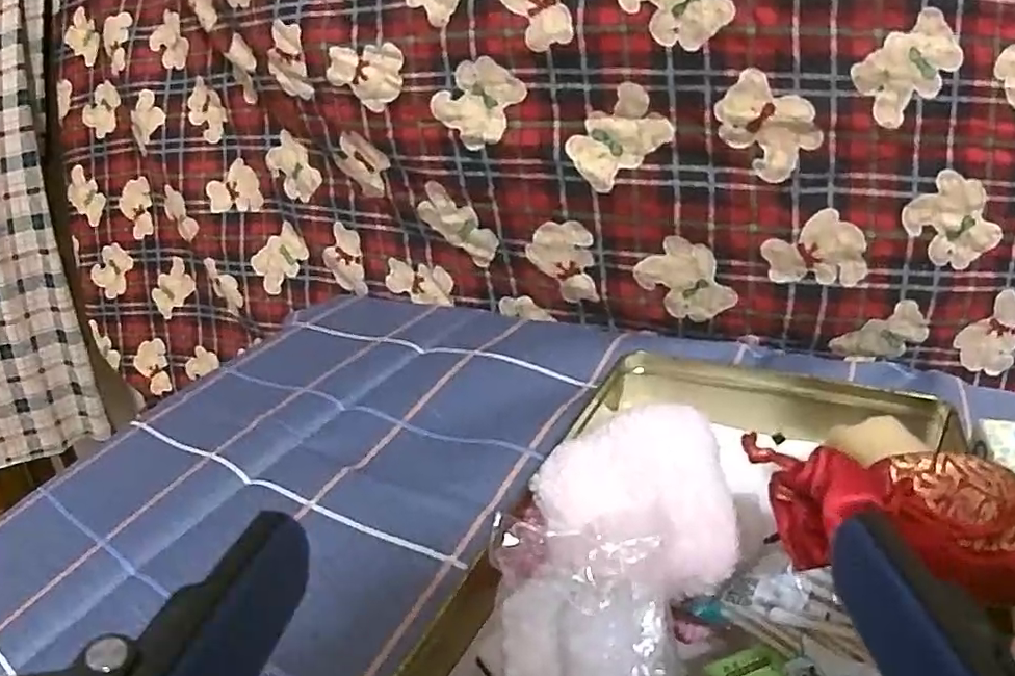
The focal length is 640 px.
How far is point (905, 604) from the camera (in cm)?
7.5
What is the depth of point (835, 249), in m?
0.411
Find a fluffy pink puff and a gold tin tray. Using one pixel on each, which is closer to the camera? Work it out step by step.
Fluffy pink puff: at (634, 499), depth ~ 20.8 cm
Gold tin tray: at (738, 396), depth ~ 36.1 cm
Depths: 20.8 < 36.1
Closer: fluffy pink puff
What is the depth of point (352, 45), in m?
0.456
